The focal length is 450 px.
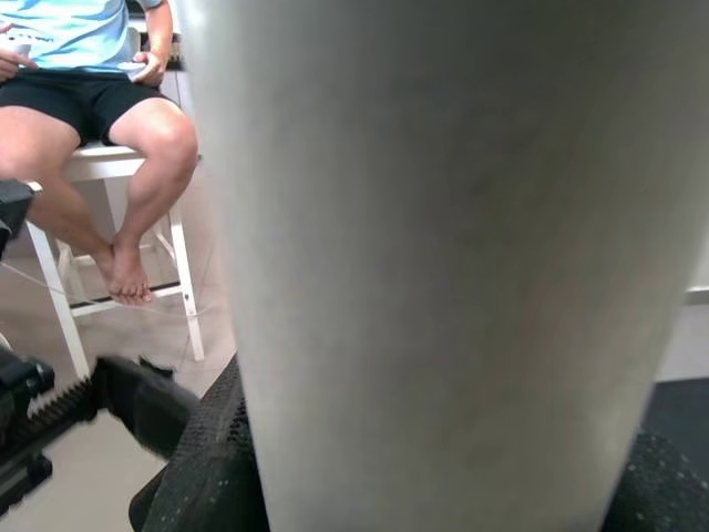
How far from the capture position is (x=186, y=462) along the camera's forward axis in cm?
6.2

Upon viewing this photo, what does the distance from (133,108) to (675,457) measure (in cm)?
111.8

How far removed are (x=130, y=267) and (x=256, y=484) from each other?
3.994 feet

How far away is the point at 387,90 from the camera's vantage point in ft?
0.131

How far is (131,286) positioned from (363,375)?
1263mm

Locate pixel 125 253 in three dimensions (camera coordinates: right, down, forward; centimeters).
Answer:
(-57.9, -2.4, 111.8)

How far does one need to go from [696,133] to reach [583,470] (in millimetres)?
44

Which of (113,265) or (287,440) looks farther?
(113,265)

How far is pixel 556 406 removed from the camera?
53mm

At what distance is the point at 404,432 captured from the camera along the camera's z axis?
0.055 m

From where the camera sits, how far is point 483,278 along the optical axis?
46 mm

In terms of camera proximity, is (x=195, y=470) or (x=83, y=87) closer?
(x=195, y=470)

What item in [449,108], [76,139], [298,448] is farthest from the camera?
[76,139]

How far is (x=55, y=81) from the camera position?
0.981m

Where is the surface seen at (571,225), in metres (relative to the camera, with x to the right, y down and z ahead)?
(0.021, -0.004, 0.044)

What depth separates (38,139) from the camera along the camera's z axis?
34.97 inches

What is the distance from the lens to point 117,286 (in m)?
1.154

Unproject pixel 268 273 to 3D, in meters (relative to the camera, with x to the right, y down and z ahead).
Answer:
(-0.010, 0.001, 0.052)

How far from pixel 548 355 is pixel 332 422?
2.7 cm

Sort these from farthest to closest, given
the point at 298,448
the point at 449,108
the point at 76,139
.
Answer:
the point at 76,139 > the point at 298,448 > the point at 449,108

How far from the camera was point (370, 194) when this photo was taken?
44mm

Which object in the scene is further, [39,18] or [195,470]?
[39,18]
